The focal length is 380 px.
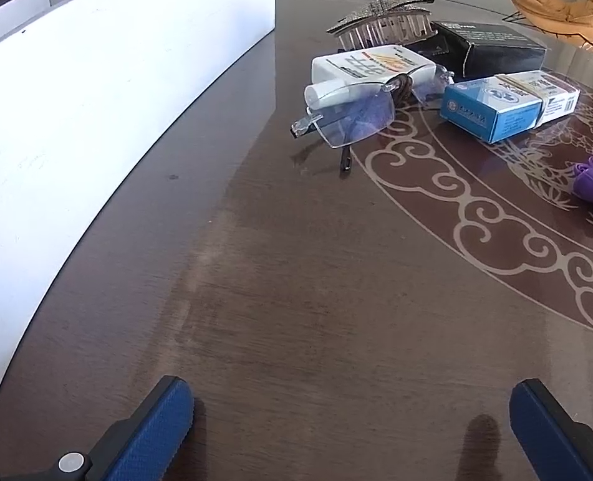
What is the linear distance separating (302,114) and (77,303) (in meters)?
0.162

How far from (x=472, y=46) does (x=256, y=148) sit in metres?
0.185

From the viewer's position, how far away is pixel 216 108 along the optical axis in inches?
9.20

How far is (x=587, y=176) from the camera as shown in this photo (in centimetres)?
16.4

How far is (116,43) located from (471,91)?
193 millimetres

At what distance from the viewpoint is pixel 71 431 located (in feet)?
0.349

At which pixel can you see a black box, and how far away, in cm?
[489,48], 24.8 cm

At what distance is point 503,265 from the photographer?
0.146 meters

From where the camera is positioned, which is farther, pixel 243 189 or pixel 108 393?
pixel 243 189

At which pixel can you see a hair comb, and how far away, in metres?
(382, 21), 0.256 metres

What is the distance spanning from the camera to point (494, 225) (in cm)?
16.2

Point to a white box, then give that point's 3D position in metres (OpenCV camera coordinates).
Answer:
[372,66], at (0.047, -0.117, 0.234)

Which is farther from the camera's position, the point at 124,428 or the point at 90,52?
the point at 90,52

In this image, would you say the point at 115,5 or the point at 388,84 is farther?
the point at 388,84

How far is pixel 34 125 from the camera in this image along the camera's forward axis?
4.80 inches

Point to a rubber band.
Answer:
[541,101]

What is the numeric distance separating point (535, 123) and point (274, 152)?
0.572 ft

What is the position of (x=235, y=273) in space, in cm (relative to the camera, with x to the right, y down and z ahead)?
(-2.4, 1.3, 14.9)

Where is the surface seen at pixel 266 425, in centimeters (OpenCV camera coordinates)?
(-1.1, 5.7, 10.9)

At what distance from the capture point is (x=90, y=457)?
0.074 meters

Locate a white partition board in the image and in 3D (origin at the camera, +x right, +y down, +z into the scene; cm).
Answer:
(45, 102), at (-10.3, -5.7, 12.4)

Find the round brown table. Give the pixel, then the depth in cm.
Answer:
[294, 338], 12.9 cm

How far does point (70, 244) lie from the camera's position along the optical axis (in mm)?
159
